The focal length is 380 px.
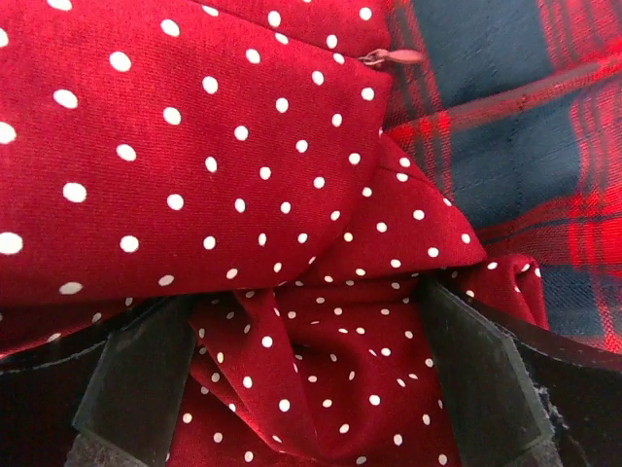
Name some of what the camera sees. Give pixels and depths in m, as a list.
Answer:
- dotted cloth [243,146]: 0.085 m

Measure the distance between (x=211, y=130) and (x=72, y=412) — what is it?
0.061m

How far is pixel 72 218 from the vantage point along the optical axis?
0.222 feet

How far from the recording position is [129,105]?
0.071m

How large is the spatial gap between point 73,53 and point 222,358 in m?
0.076

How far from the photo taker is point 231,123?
0.272 ft

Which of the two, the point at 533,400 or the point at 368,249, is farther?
the point at 368,249

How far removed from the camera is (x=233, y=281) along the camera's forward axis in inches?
3.68

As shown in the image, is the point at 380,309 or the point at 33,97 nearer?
the point at 33,97

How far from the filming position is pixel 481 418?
0.096 metres

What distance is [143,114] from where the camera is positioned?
7.2cm

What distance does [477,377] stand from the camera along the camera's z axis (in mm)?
97

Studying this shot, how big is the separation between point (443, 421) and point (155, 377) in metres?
0.084

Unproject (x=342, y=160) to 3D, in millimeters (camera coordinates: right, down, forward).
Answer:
(7, -20, 100)

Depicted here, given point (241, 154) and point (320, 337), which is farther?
point (320, 337)

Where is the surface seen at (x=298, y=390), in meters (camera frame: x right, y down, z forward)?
(-0.004, 0.039, 0.097)

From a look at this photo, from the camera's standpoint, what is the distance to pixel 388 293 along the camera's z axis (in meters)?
0.125

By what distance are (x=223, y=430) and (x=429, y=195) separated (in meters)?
0.092
